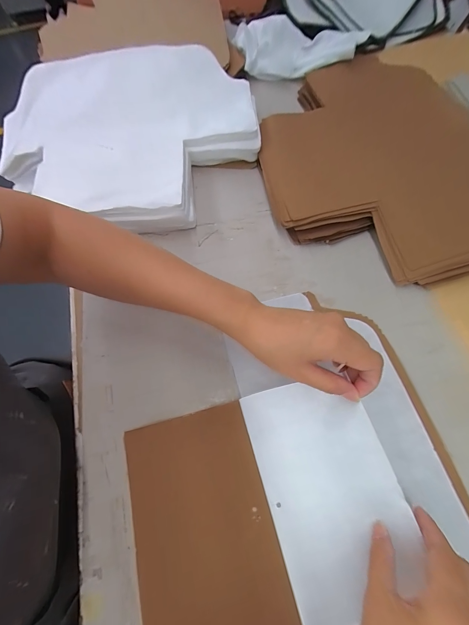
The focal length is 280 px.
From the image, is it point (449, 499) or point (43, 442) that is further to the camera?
point (449, 499)

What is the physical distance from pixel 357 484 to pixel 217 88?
0.564 metres

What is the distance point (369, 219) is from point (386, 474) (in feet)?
1.013

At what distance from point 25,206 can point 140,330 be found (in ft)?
0.566

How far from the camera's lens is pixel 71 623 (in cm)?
30.3

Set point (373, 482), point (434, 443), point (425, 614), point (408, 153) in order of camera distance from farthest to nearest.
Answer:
point (408, 153), point (434, 443), point (373, 482), point (425, 614)

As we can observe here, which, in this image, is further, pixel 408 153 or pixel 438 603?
pixel 408 153

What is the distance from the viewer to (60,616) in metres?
0.281

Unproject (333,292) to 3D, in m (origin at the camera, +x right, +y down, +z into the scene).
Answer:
(0.127, -0.026, 0.366)

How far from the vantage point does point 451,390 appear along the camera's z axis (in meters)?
0.317

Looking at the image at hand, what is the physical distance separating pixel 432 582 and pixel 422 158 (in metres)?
0.587

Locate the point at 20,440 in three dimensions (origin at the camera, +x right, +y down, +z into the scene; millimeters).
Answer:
(-158, 95, 210)

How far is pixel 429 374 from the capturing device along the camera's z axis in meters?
0.326

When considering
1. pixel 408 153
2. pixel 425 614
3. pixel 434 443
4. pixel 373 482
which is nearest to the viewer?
pixel 425 614

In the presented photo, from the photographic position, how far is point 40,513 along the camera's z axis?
0.682 ft

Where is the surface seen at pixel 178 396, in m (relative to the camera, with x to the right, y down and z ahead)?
(-0.064, 0.097, 0.324)

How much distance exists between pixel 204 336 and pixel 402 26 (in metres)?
0.721

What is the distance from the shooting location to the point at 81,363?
33.5 centimetres

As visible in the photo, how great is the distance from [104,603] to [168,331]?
0.849 ft

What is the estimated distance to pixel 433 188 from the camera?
51.1 cm

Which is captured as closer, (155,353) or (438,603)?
(438,603)

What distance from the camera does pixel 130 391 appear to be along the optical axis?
325 millimetres

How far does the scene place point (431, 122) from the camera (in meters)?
0.483
